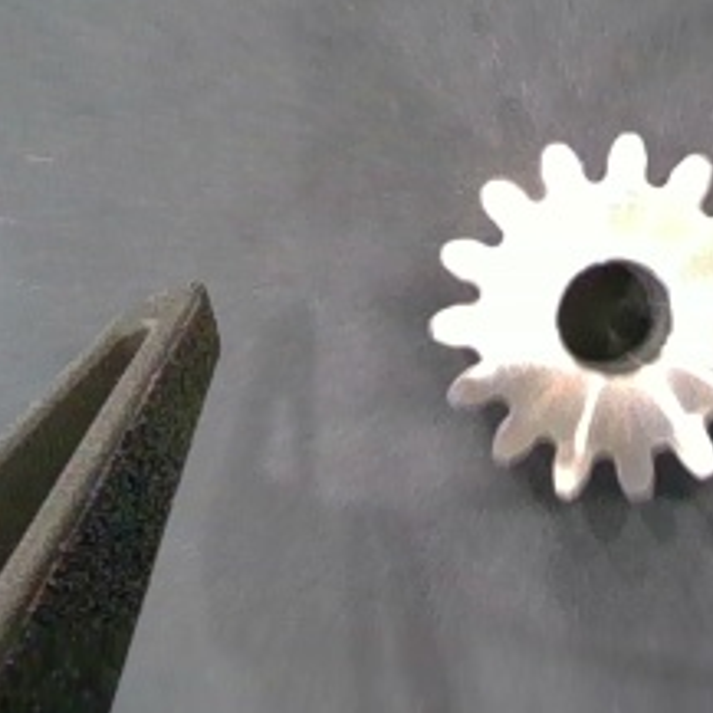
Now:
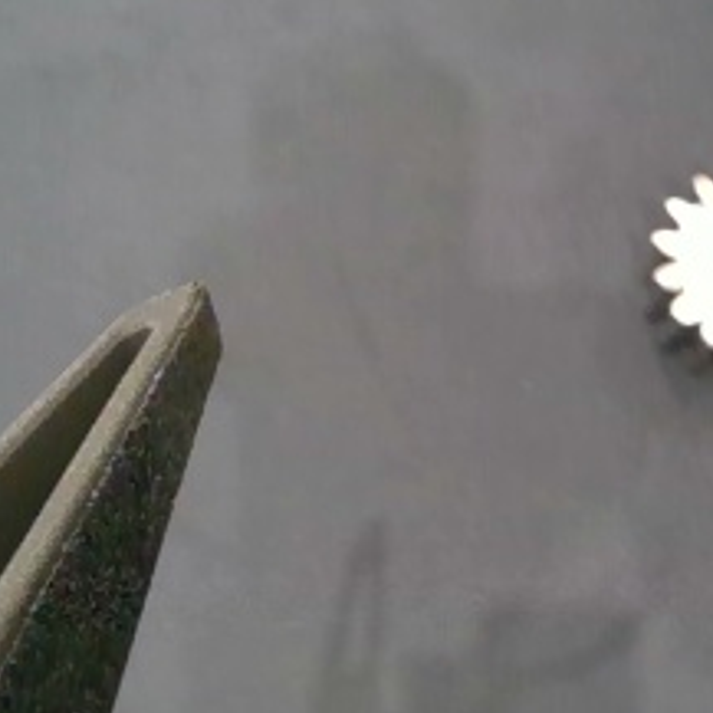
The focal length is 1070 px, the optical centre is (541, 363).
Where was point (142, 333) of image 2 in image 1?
on the gripper
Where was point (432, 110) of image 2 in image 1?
[19, 101]
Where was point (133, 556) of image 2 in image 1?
on the gripper
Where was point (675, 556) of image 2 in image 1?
out of view
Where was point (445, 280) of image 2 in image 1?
hidden
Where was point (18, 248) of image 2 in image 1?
out of view
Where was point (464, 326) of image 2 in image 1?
hidden
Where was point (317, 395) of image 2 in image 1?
out of view
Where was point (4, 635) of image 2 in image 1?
on the gripper
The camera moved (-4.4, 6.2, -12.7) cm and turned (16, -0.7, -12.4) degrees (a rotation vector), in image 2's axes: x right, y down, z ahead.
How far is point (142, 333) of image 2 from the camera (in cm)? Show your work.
In image 1: it moves with the camera, so can't triangulate
Depth ≈ 11.5 cm
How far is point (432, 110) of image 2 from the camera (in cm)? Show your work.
In image 1: (19, 101)
Lens distortion: small
Corrected for the turn = (19, 101) rotated by (-16, 0.7, 12.4) degrees = (90, 304)
Disparity in x = 90 − 432 = -342 px
Pixels from centre = 90 − 541 = -451 px
Depth = (focal length × move right − pixels from centre × move ahead) ÷ disparity = (1070 × (-4.4) − (-451) × (-12.7)) ÷ (-342) = (-4708 − 5727.7) ÷ (-342) = -10435.7 ÷ (-342) = 30.5 cm
